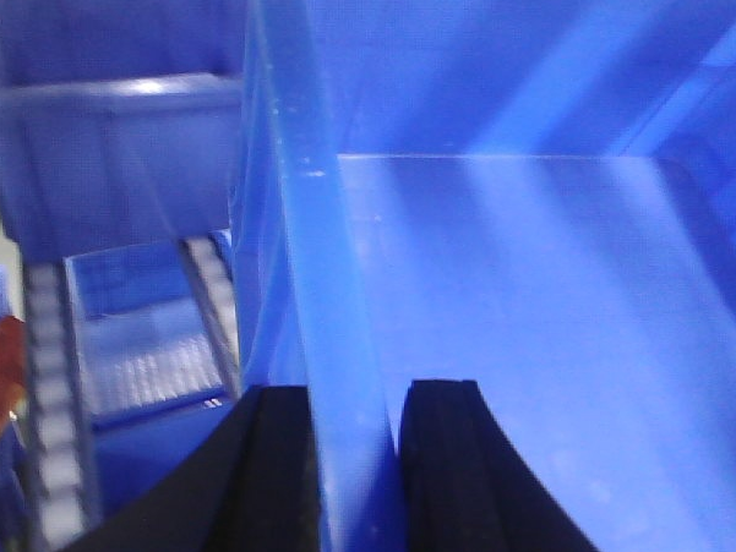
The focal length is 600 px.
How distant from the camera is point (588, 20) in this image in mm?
314

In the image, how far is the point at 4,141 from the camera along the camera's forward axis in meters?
0.45

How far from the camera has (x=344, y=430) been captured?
0.385ft

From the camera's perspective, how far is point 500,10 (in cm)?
29.3

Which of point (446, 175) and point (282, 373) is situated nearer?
point (282, 373)

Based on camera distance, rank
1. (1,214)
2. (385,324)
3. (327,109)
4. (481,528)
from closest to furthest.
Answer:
1. (481,528)
2. (327,109)
3. (385,324)
4. (1,214)

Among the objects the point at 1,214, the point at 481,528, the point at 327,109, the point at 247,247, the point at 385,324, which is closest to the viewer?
the point at 481,528

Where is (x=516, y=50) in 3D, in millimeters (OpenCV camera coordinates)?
(78, -119, 317)

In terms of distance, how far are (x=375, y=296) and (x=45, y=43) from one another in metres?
0.66

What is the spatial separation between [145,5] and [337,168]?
0.72 meters

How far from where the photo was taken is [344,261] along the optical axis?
14.2 centimetres

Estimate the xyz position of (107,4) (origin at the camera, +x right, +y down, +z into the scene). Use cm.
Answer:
(-33.0, -34.4, 74.6)

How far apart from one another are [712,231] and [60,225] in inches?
20.48

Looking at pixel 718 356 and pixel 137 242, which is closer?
pixel 718 356

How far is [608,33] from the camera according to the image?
32.3cm

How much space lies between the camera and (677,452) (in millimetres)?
319

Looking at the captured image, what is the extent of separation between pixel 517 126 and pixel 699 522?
227 millimetres

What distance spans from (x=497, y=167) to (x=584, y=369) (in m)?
0.14

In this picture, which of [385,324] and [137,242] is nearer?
[385,324]

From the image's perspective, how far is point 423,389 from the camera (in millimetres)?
107

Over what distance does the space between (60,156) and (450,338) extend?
1.164ft

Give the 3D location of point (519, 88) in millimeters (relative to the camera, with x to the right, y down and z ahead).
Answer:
(85, -106, 340)

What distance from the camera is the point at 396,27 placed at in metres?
0.28
